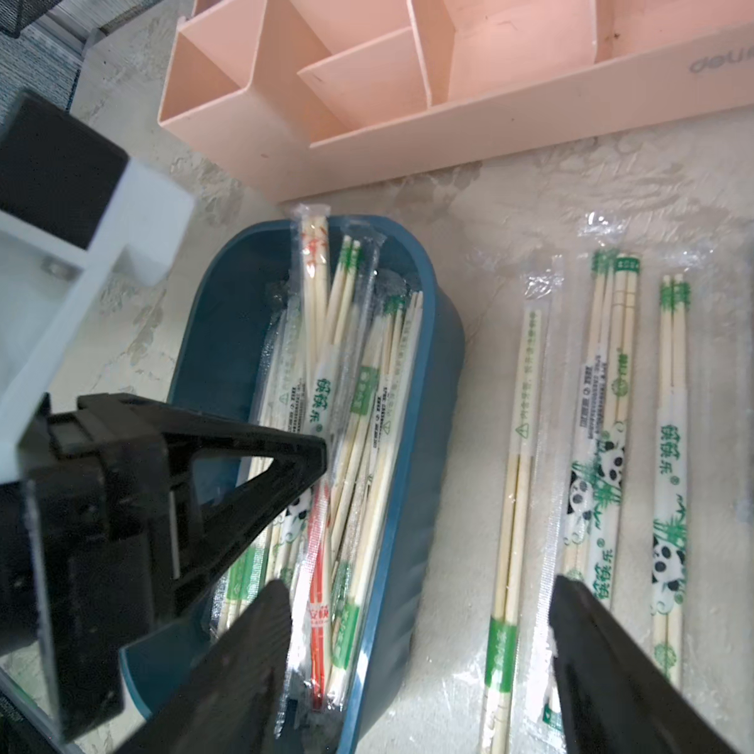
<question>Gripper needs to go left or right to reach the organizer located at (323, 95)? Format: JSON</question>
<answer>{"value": "left"}</answer>
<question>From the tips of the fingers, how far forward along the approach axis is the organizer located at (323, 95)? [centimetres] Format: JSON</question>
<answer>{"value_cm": 23.8}</answer>
